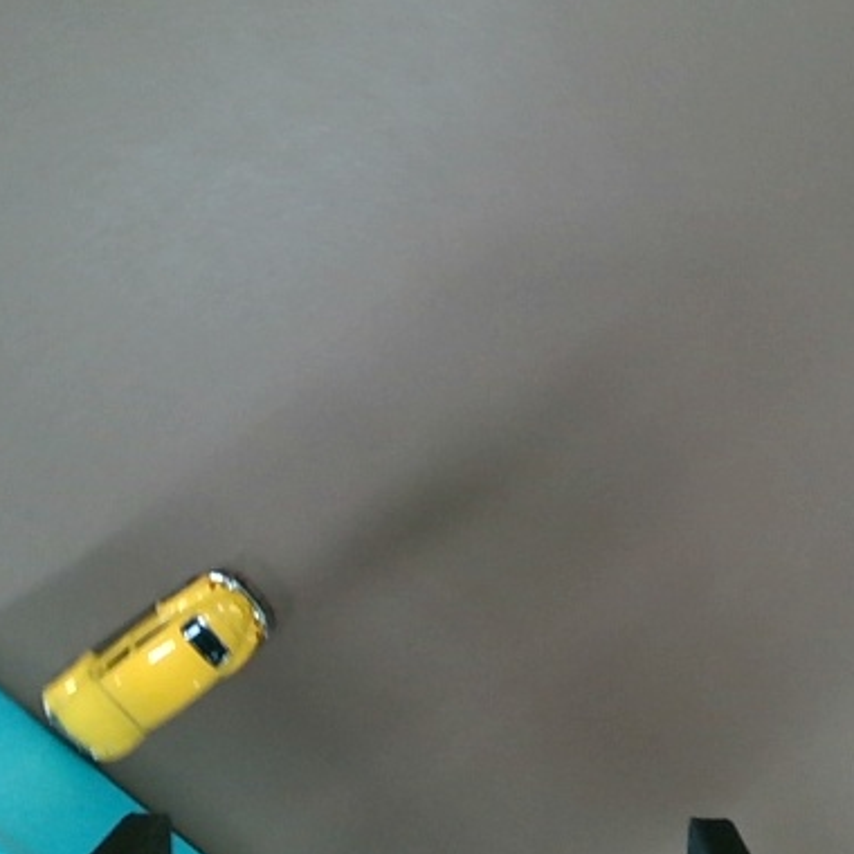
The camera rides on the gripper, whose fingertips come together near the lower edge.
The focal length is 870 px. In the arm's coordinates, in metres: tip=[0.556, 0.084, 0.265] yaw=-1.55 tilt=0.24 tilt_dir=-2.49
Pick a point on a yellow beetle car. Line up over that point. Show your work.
Yellow beetle car: pixel (207, 628)
Going straight down, the gripper lands at: (384, 479)
Error right in the image ≈ -0.083 m
Error up in the image ≈ -0.056 m
Image right, in the arm's axes = (cos(yaw), sin(yaw)) = (cos(-1.55), sin(-1.55)) = (0.021, -1.000)
Image up, in the arm's axes = (-sin(yaw), cos(yaw)) = (1.000, 0.021)
Move = error right · image right + error up · image up = -0.083 · (0.021, -1.000) + (-0.056) · (1.000, 0.021) = (-0.058, 0.082) m
New position = tip + move = (0.556, 0.084) + (-0.058, 0.082) = (0.498, 0.166) m
Distance to move = √((-0.058)² + 0.082²) = 0.100 m
Already lined up (within 0.02 m)? 0.100 ≥ 0.02, so no
